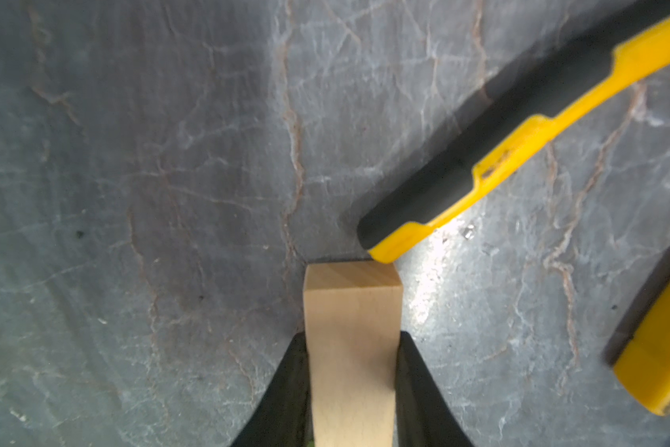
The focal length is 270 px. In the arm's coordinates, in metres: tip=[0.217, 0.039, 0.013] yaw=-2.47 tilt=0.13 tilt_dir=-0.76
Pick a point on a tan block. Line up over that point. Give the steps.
Tan block: at (351, 301)
Going straight down, the gripper lands at: (356, 353)
Offset right in the image ≈ -0.002 m
Offset up in the image ≈ 0.027 m
Image right, in the arm's axes = (cos(yaw), sin(yaw)) = (cos(-2.47), sin(-2.47)) = (-0.783, -0.622)
Image up, in the arm's axes = (-sin(yaw), cos(yaw)) = (0.622, -0.783)
Move = offset right * image right + offset up * image up = -0.002 * (-0.783, -0.622) + 0.027 * (0.622, -0.783) = (0.018, -0.020) m
Target = tip + move = (0.217, 0.039) + (0.018, -0.020) = (0.235, 0.019) m
Length of the move = sqrt(0.018^2 + (-0.020)^2) = 0.027 m
Lined up before the move (within 0.02 m)? 0.027 >= 0.02, so no
